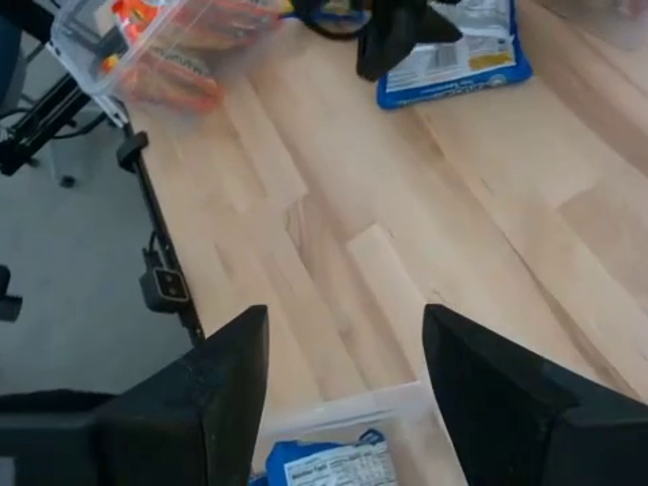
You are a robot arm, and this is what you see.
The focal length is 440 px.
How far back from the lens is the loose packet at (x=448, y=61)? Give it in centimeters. The depth is 44.1 cm.
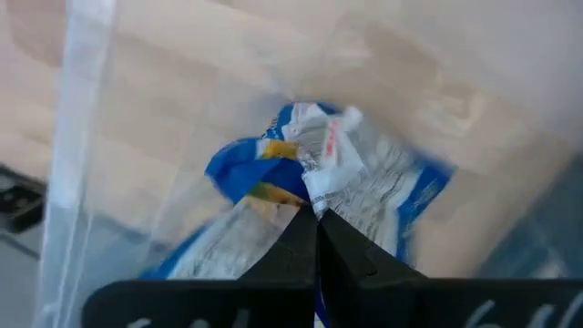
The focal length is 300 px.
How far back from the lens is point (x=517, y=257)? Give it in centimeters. The depth is 20.5 cm.
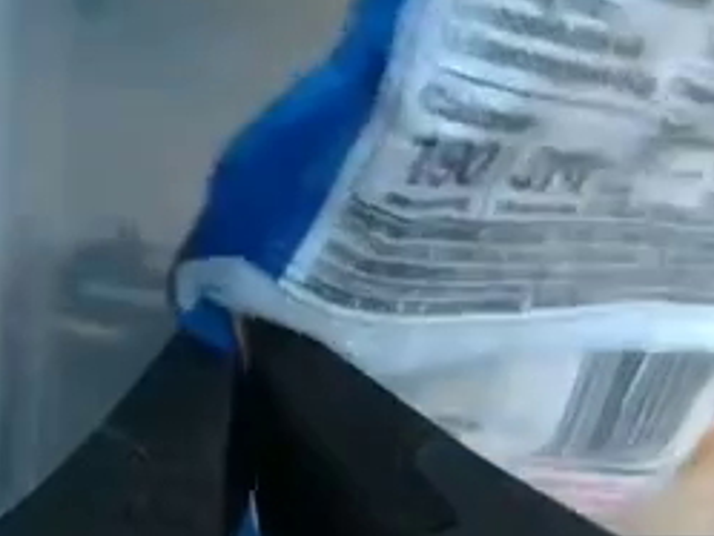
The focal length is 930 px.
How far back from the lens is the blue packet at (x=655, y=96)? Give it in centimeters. The depth is 11.5 cm.
